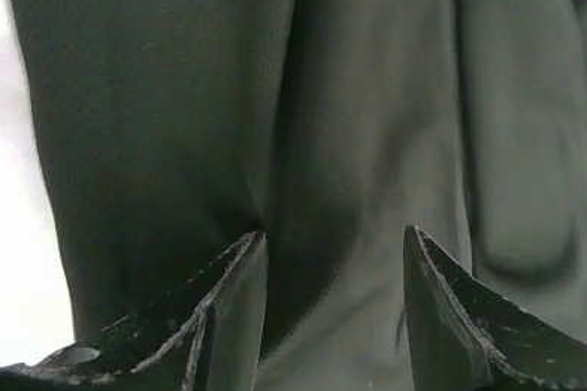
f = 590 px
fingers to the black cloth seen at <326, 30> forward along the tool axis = 1.6 in
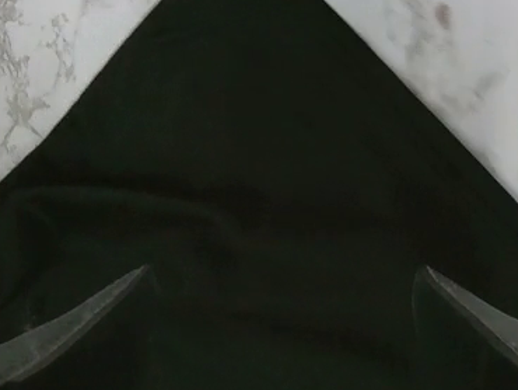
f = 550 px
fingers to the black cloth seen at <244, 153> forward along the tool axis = 5.5 in
